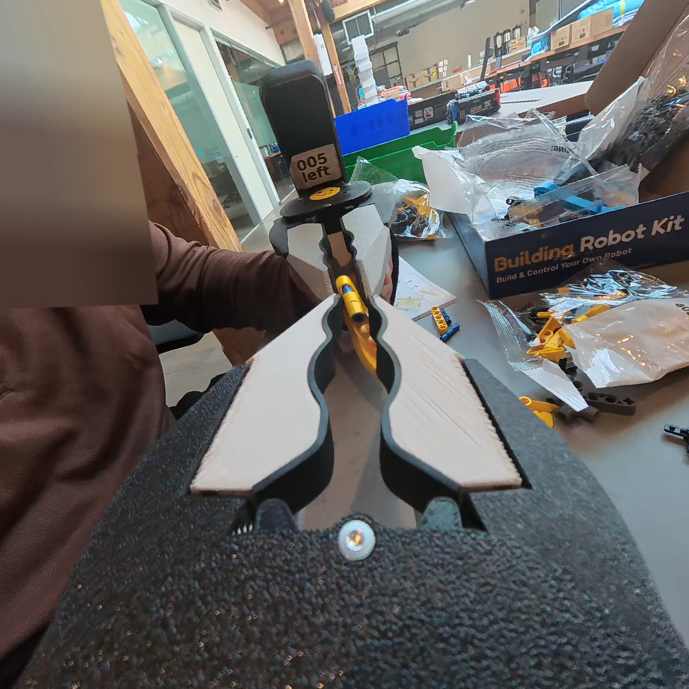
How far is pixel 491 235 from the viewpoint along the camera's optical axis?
0.928ft

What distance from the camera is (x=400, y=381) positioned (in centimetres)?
8.9

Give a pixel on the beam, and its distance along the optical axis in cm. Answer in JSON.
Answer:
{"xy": [366, 349], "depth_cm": 14.6}

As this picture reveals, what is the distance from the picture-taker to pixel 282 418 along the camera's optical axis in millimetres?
79

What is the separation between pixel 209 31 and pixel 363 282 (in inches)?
234.66

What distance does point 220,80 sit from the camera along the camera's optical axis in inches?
175.89

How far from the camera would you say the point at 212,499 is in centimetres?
6.4

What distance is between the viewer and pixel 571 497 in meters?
0.061

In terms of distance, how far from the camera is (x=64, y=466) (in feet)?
0.826

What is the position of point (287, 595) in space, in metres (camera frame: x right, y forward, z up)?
(-0.008, 0.047, -0.035)

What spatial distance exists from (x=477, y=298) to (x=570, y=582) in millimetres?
292

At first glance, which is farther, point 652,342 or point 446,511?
point 652,342

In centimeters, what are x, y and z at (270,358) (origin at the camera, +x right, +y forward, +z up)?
(-2.2, 9.9, -0.4)

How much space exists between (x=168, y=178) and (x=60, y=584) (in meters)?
0.930

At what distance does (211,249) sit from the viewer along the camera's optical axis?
0.404 meters

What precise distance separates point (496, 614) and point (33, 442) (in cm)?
30.4

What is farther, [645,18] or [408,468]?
[645,18]

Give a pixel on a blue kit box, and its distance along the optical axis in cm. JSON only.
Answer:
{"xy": [601, 246], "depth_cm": 25.8}
